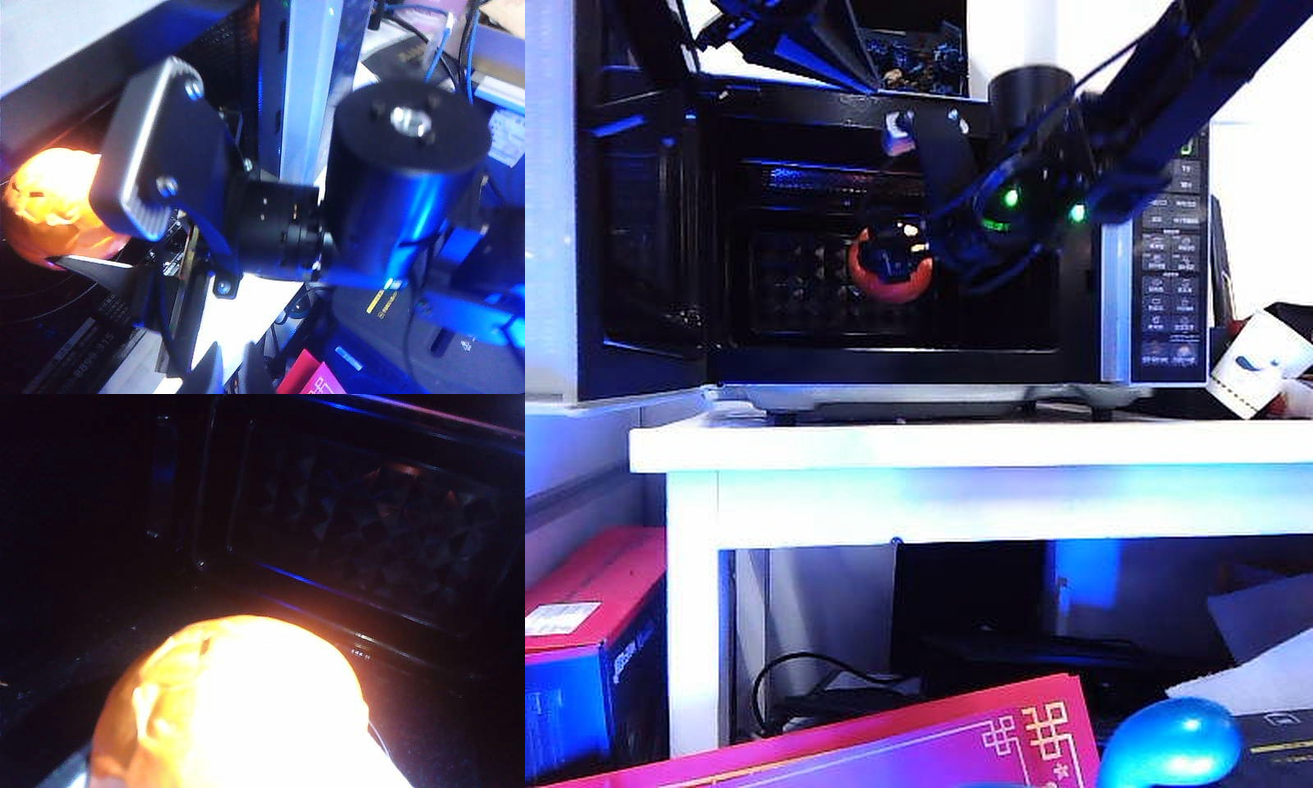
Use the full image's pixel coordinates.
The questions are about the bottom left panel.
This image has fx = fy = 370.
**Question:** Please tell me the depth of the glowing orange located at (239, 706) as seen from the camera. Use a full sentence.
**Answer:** Measured from the camera, the glowing orange located at (239, 706) is 8.1 cm away.

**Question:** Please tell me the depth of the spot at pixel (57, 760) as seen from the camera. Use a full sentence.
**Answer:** Measured from the camera, the spot at pixel (57, 760) is 18.0 cm away.

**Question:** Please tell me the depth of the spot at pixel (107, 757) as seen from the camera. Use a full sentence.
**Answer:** Measured from the camera, the spot at pixel (107, 757) is 8.0 cm away.

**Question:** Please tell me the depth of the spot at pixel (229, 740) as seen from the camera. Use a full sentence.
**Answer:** Measured from the camera, the spot at pixel (229, 740) is 7.6 cm away.

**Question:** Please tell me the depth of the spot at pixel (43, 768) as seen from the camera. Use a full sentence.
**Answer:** Measured from the camera, the spot at pixel (43, 768) is 17.5 cm away.

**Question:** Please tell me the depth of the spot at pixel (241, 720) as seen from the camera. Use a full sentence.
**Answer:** Measured from the camera, the spot at pixel (241, 720) is 8.0 cm away.

